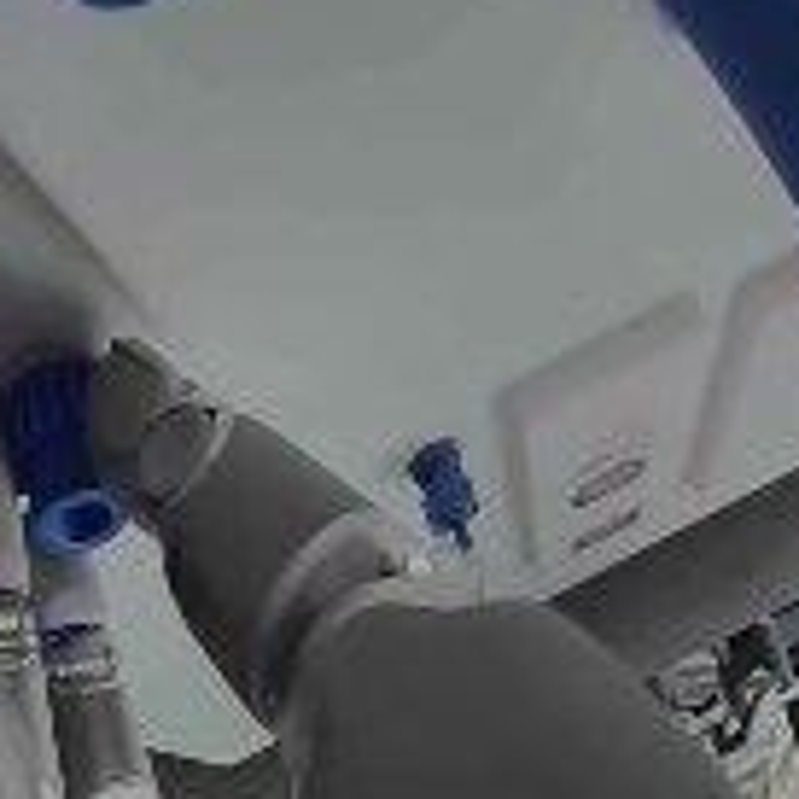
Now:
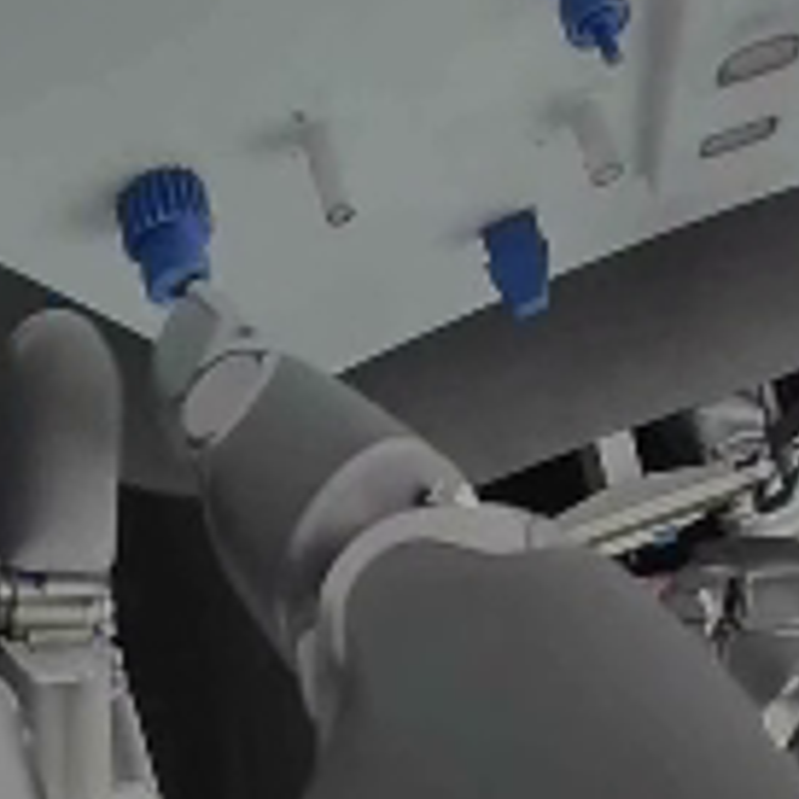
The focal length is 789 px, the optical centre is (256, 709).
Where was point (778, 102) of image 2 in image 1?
[636, 499]
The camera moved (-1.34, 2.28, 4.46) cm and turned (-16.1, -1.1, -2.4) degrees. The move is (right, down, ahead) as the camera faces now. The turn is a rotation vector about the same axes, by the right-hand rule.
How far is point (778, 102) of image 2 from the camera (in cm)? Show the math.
Same point in image 1: (636, 499)
Lens distortion: too large to triangulate
Depth ~ 16.6 cm
